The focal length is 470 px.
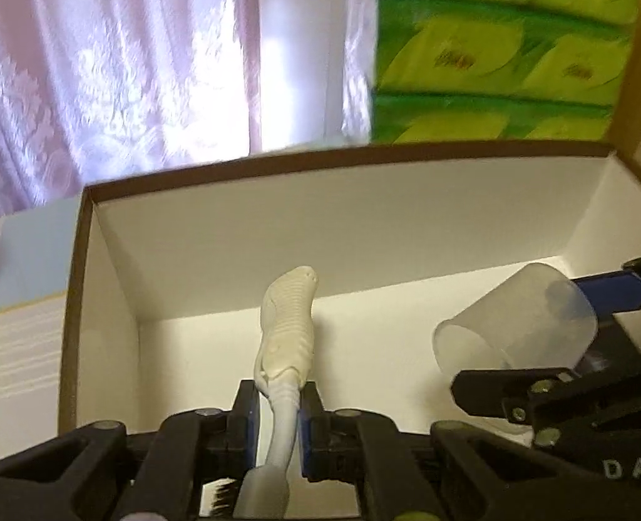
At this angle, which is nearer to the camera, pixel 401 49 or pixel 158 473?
pixel 158 473

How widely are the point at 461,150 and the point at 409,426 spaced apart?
162mm

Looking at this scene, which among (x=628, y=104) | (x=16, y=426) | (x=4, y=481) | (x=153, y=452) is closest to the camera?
(x=4, y=481)

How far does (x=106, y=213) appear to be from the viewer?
219 millimetres

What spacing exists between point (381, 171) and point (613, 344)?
18.1cm

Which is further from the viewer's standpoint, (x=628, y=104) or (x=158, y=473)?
(x=628, y=104)

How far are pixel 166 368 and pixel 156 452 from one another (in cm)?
20.3

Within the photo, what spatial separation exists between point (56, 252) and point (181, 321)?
13.2 cm

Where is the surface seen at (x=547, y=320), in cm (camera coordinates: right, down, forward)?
(9.4, 2.4, 17.5)

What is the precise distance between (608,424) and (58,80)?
4.190 ft

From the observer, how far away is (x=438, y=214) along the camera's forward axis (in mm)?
284

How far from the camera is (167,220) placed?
234 millimetres

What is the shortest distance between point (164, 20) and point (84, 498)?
1.189 m

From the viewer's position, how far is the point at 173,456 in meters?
0.078

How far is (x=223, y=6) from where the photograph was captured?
40.51 inches

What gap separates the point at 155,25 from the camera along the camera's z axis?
1005 millimetres

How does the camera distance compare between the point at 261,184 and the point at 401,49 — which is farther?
the point at 401,49

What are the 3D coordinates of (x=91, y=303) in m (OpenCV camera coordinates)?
(-0.101, 0.018, 0.188)

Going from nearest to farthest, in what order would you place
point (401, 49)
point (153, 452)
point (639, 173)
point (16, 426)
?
point (153, 452) < point (16, 426) < point (639, 173) < point (401, 49)

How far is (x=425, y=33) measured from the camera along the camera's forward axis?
0.321 metres

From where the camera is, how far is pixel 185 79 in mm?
1141

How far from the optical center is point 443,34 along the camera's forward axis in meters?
0.324

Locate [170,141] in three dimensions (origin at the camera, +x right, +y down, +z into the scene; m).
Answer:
(-0.424, -0.345, 1.259)
